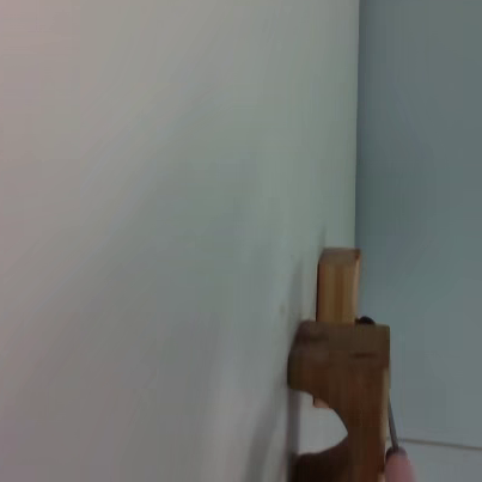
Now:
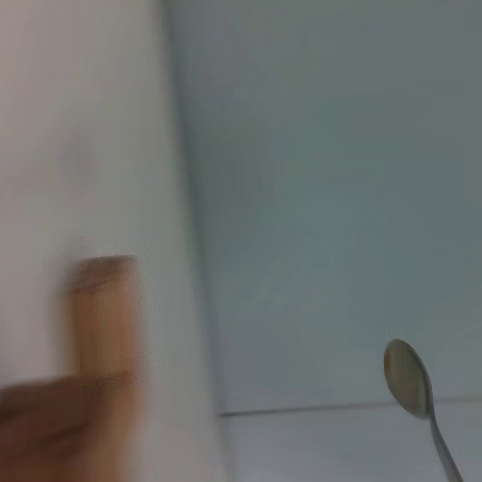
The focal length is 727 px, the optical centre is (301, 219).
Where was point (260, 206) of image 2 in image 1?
[385, 226]
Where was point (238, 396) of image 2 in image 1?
hidden
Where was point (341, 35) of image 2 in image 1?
[481, 78]
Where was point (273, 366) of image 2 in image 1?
hidden
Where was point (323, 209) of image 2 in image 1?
[443, 235]
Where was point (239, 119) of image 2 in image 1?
[378, 145]
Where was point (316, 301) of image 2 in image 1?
[425, 321]
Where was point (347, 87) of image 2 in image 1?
[481, 125]
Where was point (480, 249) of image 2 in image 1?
out of view
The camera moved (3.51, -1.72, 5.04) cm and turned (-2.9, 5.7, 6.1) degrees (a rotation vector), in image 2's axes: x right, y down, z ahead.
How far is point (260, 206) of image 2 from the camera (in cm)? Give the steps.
In image 1: (385, 226)
Lens distortion: small
With the camera's turn undone = (385, 226) rotated by (2.9, -5.7, -6.1) degrees = (311, 184)
Disparity in x = 311 − 260 = 51 px
Pixels from centre = 311 − 301 = 10 px
Depth = (focal length × move right − pixels from centre × move ahead) ÷ disparity = (727 × 3.51 − 10 × 5.04) ÷ 51 = (2551.77 − 50.4) ÷ 51 = 2501.37 ÷ 51 = 49.0 cm
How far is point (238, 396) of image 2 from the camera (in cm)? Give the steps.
In image 1: hidden, so can't triangulate
Estimated depth ≈ 58.9 cm
